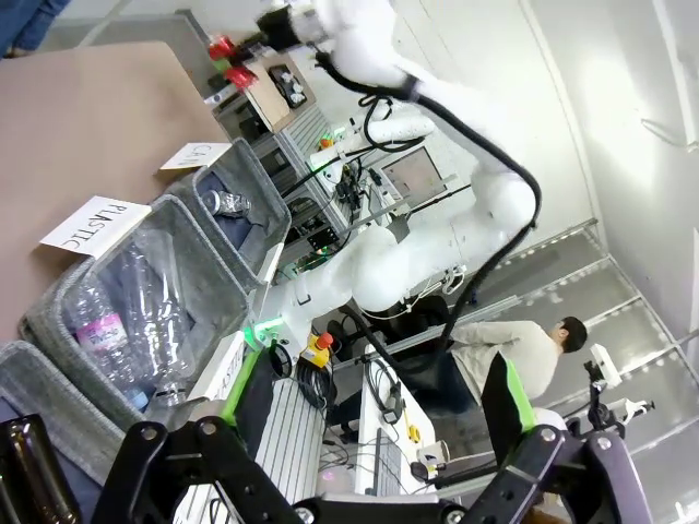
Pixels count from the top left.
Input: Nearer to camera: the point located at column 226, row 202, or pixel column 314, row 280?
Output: the point located at column 226, row 202
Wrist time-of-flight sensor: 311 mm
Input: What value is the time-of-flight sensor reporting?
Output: 311 mm
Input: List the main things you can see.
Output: Grey bins, plastic bottles, a can, paper labels, robot arms, cables, a person
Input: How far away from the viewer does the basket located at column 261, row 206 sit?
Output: 33.4 in
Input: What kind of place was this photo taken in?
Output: It looks like a robotics lab or workshop with white walls.
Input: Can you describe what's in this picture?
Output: A tilted view from a gripper shows grey sorting bins with paper labels beside a brown tabletop, with white robot arms and a seated person in the background.
